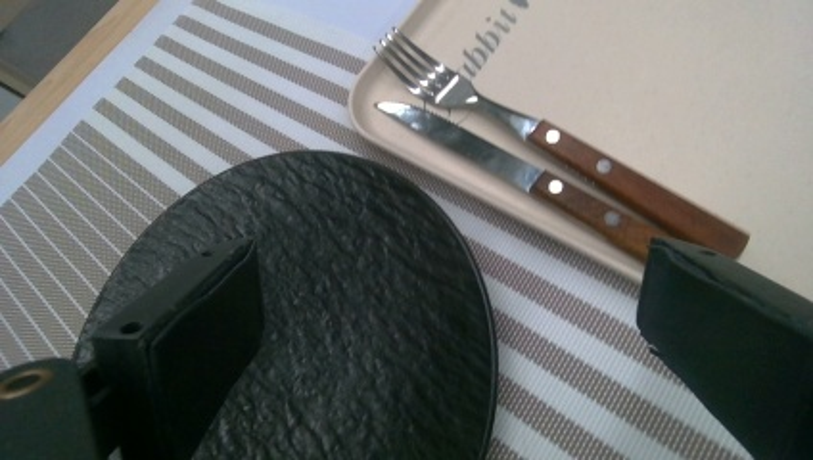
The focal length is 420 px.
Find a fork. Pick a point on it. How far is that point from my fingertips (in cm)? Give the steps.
Where the fingertips would meet: pixel (442, 257), depth ≈ 11.4 cm
Fork: pixel (436, 83), depth ≈ 24.0 cm
Ahead = object depth - fingertip depth = 24.0 - 11.4 = 12.6 cm
Right of the fingertips ≈ 0.7 cm
Down from the fingertips ≈ -9.2 cm
Total distance = √(ahead² + right² + down²) = √(12.6² + 0.7² + (-9.2)²) = 15.6 cm
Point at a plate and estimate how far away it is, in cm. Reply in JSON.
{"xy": [365, 384], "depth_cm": 17.8}
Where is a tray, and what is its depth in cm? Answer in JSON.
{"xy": [673, 81], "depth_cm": 20.4}
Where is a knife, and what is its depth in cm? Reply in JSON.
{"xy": [627, 232], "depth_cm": 17.4}
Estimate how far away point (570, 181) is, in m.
0.20
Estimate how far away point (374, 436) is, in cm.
16.7
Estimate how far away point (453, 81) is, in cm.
23.7
